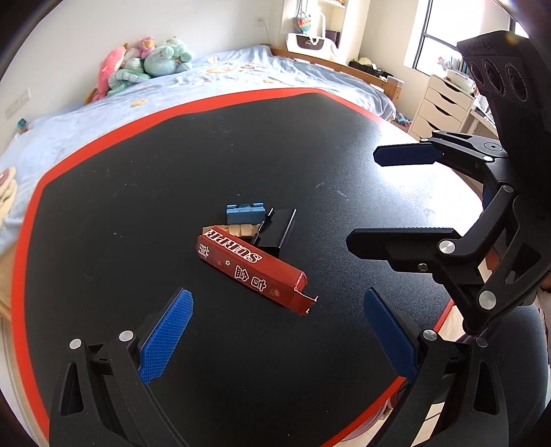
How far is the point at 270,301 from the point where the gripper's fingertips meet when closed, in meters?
0.016

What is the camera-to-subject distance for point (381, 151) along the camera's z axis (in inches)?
6.06

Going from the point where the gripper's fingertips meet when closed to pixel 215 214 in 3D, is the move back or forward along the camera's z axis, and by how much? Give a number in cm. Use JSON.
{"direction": "forward", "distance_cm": 4.9}

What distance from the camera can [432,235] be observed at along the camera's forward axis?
74 millimetres

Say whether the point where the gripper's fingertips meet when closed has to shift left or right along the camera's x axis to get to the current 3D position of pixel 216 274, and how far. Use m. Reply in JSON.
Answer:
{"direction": "left", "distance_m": 0.045}

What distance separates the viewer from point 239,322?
128 mm

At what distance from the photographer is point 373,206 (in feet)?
0.676

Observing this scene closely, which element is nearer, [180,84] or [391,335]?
[391,335]

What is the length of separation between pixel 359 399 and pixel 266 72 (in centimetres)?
116.2

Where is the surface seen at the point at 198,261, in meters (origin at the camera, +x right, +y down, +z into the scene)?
(-0.061, 0.022, 0.151)

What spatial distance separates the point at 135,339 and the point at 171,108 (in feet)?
1.389

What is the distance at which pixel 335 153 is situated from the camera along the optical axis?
0.260 m

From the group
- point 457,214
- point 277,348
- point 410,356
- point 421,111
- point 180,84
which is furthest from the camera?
point 421,111

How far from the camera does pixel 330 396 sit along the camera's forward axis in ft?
0.334

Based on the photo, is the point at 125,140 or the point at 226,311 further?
the point at 125,140

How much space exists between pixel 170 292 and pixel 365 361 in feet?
0.476

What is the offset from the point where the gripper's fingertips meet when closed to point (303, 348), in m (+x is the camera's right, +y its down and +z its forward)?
(0.016, 0.040, -0.009)

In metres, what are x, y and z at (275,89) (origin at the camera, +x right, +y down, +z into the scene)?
(-0.008, -0.335, 0.417)

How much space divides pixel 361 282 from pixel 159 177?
0.742ft

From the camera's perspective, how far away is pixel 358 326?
0.132 metres

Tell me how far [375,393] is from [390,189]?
217mm

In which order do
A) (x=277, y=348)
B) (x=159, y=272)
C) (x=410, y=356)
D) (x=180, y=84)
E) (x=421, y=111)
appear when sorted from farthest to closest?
(x=421, y=111) → (x=180, y=84) → (x=159, y=272) → (x=277, y=348) → (x=410, y=356)

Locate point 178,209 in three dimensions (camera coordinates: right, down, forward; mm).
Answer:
(-92, -21, 179)

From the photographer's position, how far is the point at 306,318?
0.134 meters

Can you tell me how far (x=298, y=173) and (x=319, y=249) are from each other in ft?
0.316

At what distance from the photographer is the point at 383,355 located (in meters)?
0.119

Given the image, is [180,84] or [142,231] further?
[180,84]
